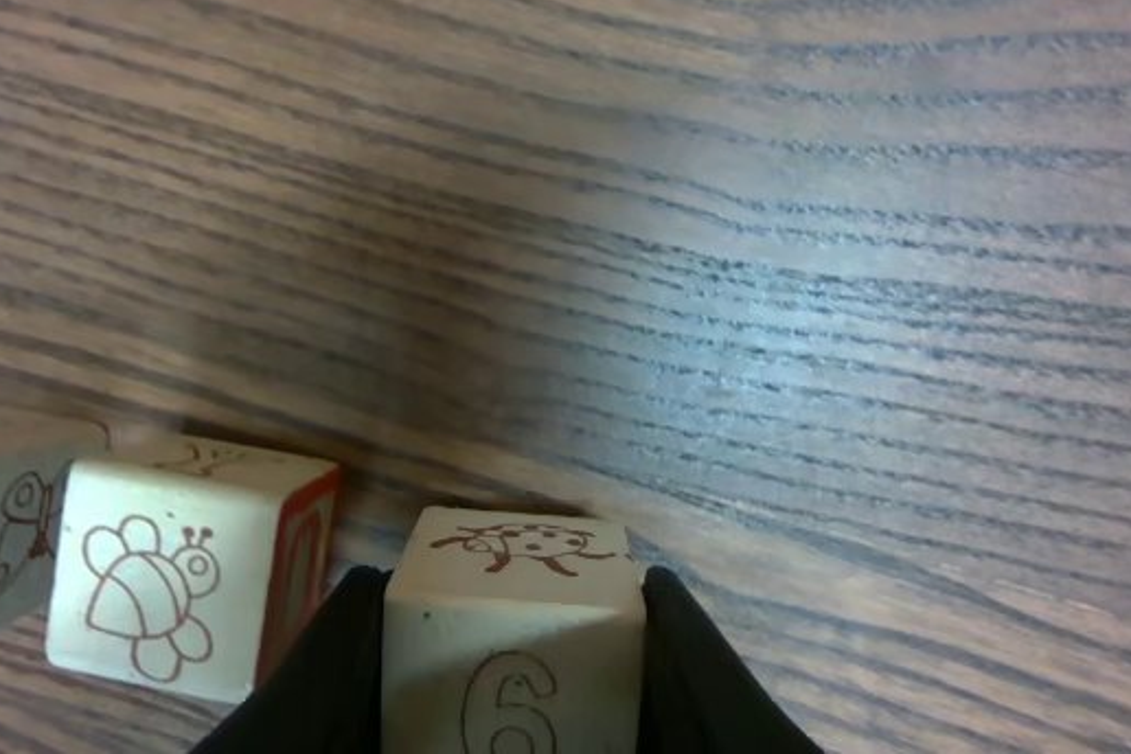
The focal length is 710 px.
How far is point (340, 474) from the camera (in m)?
0.124
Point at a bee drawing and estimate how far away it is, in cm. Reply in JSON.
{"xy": [158, 597], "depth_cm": 9.6}
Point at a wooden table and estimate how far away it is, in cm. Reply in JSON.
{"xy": [777, 253], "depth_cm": 11.7}
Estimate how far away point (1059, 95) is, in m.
0.113
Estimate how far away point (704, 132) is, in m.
0.118
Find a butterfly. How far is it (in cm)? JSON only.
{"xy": [27, 527], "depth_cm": 10.9}
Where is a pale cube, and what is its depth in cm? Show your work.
Position in the image: (507, 608)
Opposite edges: (382, 629), (642, 639)
Size in pixels = √((642 - 382)² + (639 - 629)²) = 260 px
Physical size ≈ 3.0 cm
Depth = focal length × physical size / size in pixels = 710 × 3.0 / 260 = 8.2 cm
